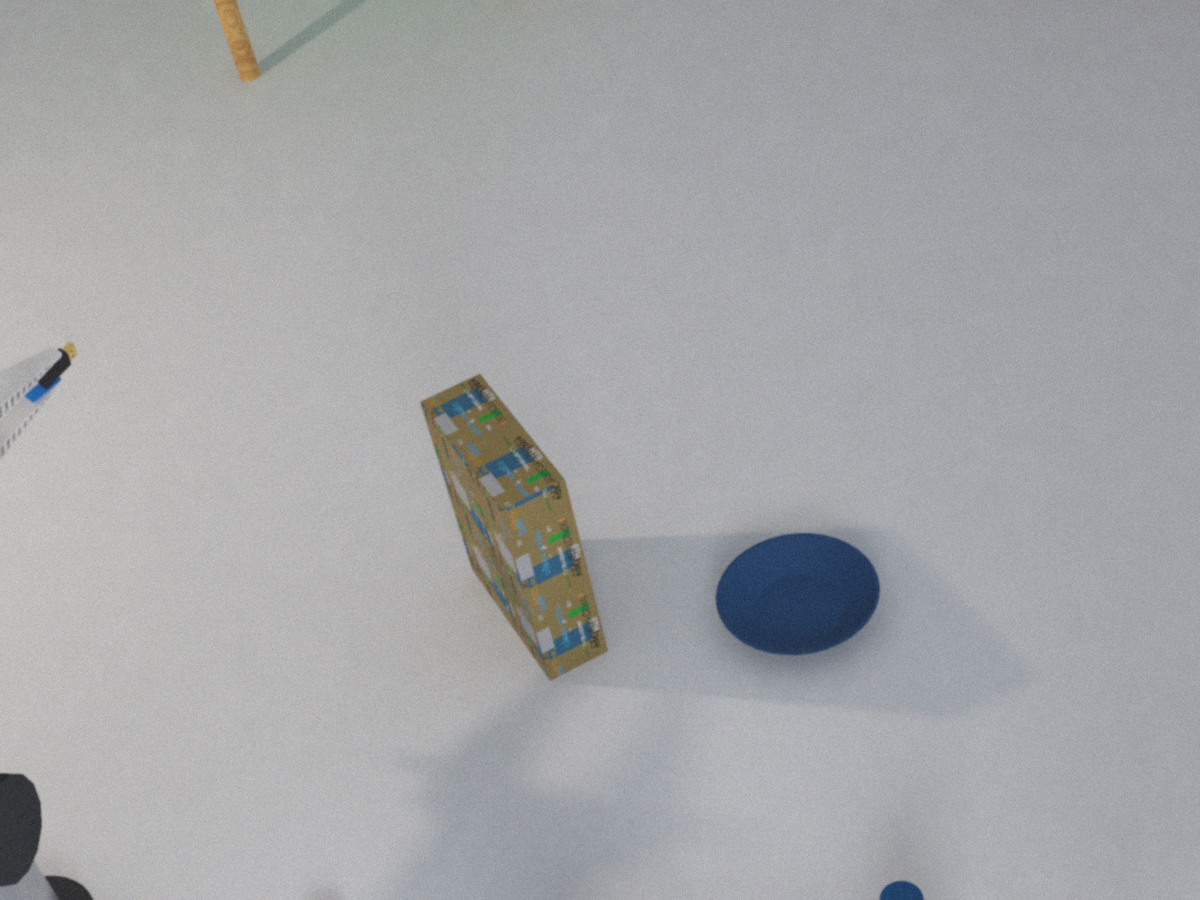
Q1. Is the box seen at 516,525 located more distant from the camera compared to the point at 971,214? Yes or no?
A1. No.

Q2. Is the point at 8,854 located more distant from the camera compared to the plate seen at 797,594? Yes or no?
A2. No.

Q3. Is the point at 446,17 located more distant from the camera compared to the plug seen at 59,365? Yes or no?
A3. Yes.

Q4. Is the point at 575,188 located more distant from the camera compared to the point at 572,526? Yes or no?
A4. Yes.

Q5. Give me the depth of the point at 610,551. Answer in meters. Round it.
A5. 1.8 m.

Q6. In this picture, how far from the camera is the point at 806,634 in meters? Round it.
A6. 1.6 m.

